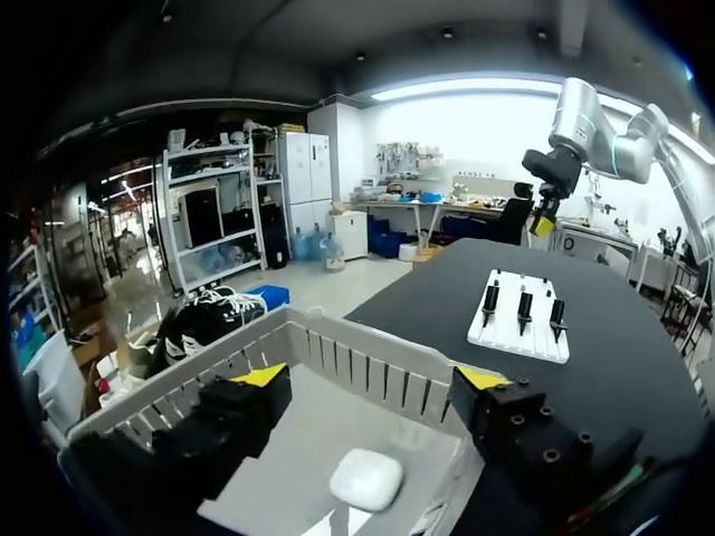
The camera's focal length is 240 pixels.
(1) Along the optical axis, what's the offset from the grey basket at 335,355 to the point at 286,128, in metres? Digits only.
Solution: 2.50
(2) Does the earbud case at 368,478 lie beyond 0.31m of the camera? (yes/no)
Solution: no
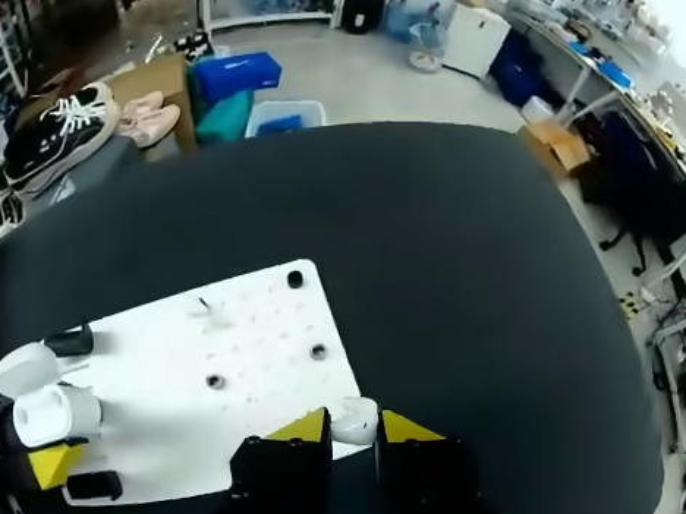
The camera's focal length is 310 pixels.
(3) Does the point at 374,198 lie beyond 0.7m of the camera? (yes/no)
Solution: no
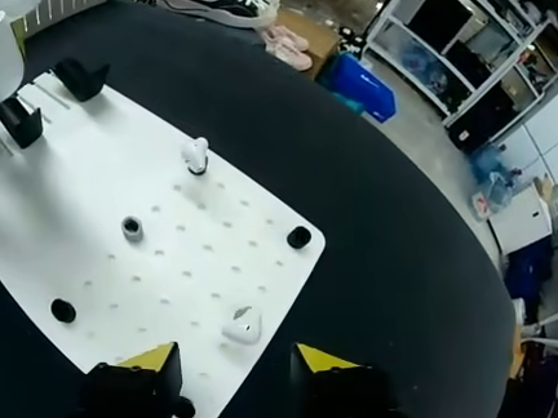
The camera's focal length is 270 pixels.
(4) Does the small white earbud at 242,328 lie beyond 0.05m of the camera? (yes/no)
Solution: yes
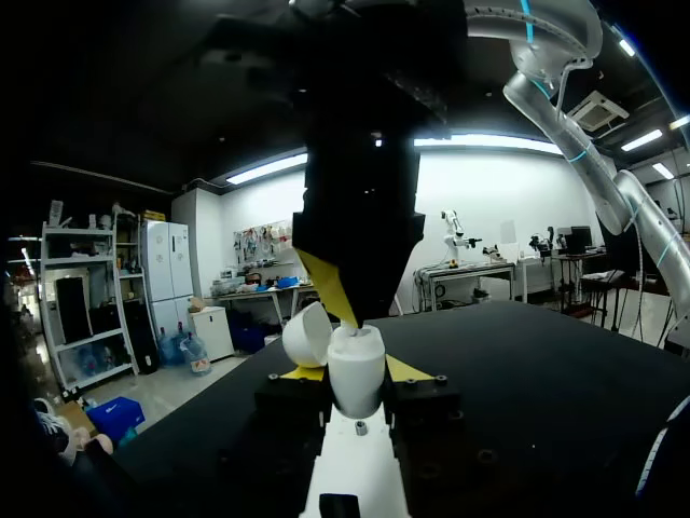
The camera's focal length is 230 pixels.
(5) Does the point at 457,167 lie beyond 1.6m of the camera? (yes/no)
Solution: yes
